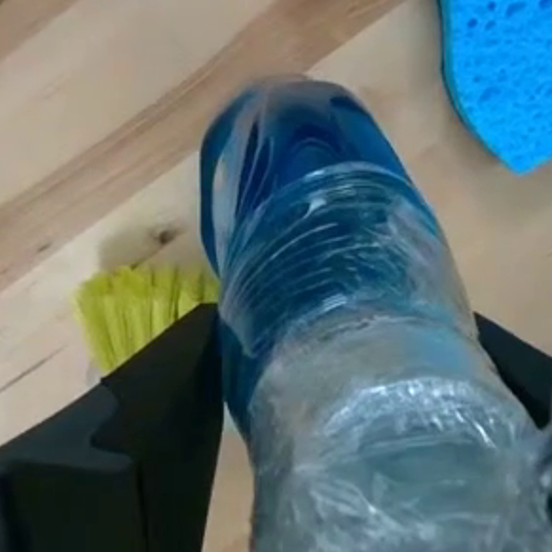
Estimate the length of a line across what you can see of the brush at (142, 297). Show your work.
Real size ≈ 4.3 cm
Endpoints: (84, 334), (197, 265)
Size in the image = sqrt((197 - 84)^2 + (334 - 265)^2) = 132 px
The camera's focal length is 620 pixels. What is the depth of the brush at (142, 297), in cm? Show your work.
Depth = focal length * real size / size in the image = 620 * 4.3 / 132 = 20.2 cm
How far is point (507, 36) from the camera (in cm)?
17.9
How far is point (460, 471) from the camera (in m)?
0.053
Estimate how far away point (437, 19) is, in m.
0.192
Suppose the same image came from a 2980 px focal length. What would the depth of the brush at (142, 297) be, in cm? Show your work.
Depth = focal length * real size / size in the image = 2980 * 4.3 / 132 = 97.1 cm
